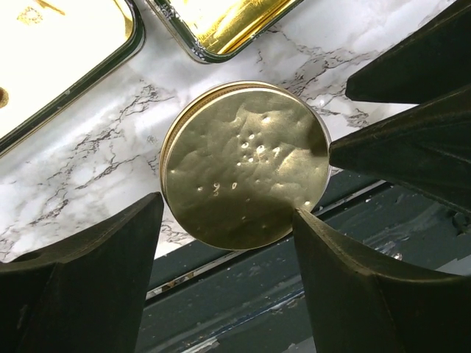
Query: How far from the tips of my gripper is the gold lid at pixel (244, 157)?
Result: 3.5 cm
